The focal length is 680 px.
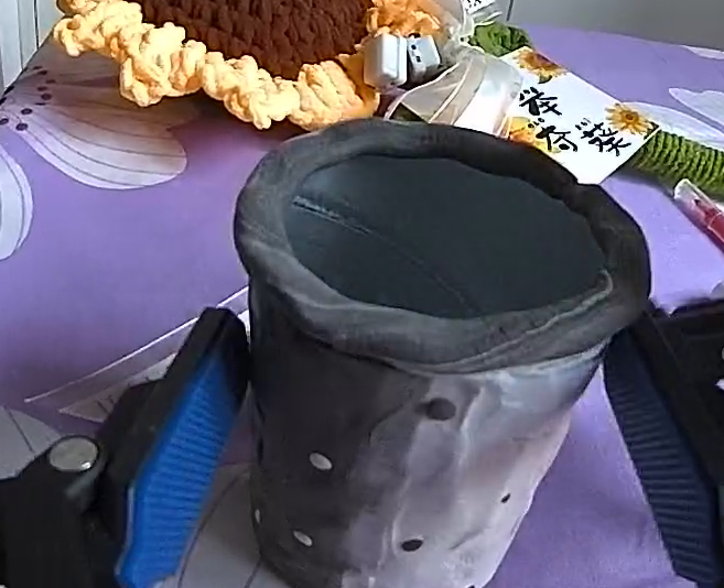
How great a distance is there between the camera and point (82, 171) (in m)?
0.273

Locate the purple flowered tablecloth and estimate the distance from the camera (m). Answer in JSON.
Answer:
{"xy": [45, 200], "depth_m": 0.253}

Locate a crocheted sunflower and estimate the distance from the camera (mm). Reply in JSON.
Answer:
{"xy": [242, 24], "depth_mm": 280}

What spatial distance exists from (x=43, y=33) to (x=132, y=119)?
1.399 ft

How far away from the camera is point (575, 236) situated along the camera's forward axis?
119 millimetres

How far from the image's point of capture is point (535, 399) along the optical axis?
99 mm

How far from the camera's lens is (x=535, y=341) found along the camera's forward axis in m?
0.094

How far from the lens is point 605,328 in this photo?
98 millimetres

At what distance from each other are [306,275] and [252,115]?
17.3cm

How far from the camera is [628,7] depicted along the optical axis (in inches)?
27.33

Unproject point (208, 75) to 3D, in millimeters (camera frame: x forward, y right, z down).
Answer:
(263, -64, -87)

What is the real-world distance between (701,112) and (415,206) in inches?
14.16

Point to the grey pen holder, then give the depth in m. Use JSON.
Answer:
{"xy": [431, 367], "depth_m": 0.091}

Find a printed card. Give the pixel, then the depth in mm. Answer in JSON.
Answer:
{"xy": [573, 129], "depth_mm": 300}

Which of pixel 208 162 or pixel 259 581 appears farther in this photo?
pixel 208 162

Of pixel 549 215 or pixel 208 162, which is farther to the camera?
pixel 208 162

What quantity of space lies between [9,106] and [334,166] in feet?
0.817

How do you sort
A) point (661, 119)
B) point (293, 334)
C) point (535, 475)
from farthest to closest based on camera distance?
point (661, 119)
point (535, 475)
point (293, 334)

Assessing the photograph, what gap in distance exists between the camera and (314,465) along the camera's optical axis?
0.115 meters

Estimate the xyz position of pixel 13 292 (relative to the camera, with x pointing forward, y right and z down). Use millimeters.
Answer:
(215, -121, 5)

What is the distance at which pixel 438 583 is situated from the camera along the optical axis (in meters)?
0.139
